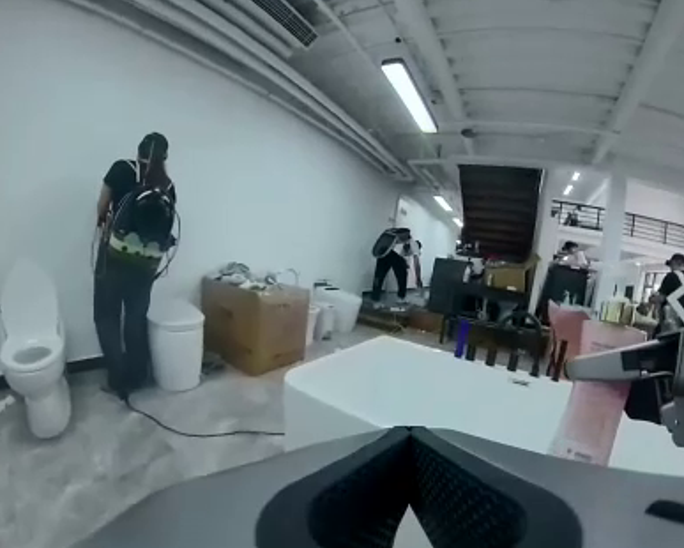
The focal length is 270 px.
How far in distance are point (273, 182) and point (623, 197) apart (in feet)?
14.20

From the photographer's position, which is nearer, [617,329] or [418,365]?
[617,329]

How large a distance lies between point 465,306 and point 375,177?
2676 millimetres

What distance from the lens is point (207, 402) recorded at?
5.236ft

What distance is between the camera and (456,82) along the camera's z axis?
2.29 m

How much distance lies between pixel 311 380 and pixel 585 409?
0.85m

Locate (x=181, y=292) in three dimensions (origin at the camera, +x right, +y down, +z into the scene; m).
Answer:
(-1.422, 0.144, 2.276)

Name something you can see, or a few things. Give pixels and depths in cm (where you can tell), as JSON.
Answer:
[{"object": "person", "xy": [131, 273]}, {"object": "bottle", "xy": [591, 419], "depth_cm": 16.5}, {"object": "tub", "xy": [407, 380], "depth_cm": 119.7}]

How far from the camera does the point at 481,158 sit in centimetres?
333.1

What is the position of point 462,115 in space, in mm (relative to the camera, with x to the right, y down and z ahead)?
(1288, -1857, 2622)

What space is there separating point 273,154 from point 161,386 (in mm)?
2405

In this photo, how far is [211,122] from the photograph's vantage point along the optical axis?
2.24 meters

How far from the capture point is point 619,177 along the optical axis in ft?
7.21

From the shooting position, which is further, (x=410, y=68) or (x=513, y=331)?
(x=513, y=331)

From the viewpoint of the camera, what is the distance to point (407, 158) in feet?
14.10

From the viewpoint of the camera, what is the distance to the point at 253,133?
8.564 ft

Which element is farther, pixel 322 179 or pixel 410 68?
pixel 322 179

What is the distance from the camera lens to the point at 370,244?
4709mm
